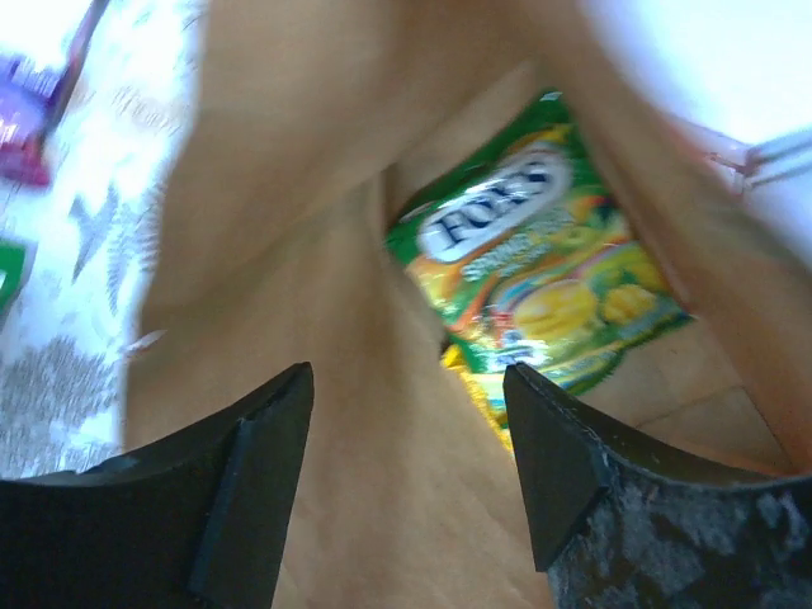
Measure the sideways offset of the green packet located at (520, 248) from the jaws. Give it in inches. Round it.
3 in to the right

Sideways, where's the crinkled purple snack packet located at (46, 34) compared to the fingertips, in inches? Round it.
8 in to the left

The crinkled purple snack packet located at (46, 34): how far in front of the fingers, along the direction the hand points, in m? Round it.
0.19 m

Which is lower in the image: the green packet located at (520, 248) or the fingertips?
the fingertips

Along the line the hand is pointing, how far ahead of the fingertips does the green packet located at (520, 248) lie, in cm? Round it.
15 cm

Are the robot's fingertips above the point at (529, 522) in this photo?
yes

